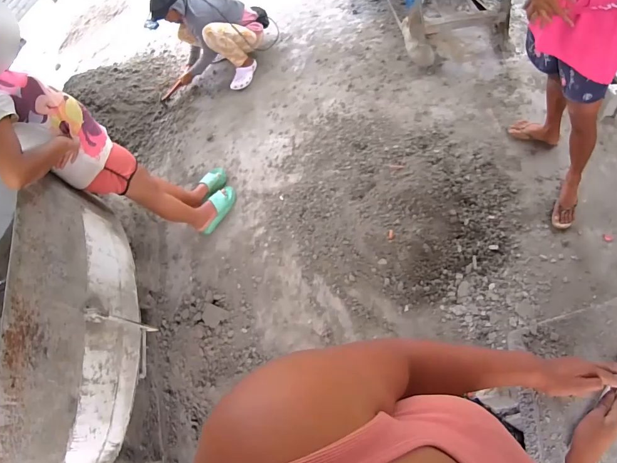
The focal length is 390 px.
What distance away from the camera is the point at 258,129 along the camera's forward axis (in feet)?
6.27

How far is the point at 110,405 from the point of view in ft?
3.00

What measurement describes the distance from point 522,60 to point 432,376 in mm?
1802

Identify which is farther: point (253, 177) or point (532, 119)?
point (253, 177)

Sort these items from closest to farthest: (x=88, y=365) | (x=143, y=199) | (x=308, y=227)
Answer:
1. (x=88, y=365)
2. (x=143, y=199)
3. (x=308, y=227)

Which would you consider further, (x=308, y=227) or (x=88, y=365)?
(x=308, y=227)

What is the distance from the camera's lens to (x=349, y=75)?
74.48 inches

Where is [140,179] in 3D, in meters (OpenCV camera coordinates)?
(-0.616, -0.188, 1.307)

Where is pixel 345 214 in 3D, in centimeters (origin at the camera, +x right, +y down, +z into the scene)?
(14.6, -6.7, 153.4)

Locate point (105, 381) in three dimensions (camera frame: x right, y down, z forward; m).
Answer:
(-0.576, 0.411, 0.908)

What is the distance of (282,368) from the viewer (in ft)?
0.77

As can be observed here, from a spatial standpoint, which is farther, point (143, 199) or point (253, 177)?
point (253, 177)

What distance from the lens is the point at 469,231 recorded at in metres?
1.39

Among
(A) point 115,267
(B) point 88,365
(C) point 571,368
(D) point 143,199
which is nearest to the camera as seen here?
(C) point 571,368

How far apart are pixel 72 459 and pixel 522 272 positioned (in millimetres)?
1641

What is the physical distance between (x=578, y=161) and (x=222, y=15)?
6.055ft

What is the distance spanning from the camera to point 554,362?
1.349ft

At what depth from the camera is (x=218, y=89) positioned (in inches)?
86.18

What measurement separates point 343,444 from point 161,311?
5.495 feet

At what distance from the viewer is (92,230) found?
3.476 feet

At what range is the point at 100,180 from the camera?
1.13 metres

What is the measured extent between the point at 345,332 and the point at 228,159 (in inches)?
41.64

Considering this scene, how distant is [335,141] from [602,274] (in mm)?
1312
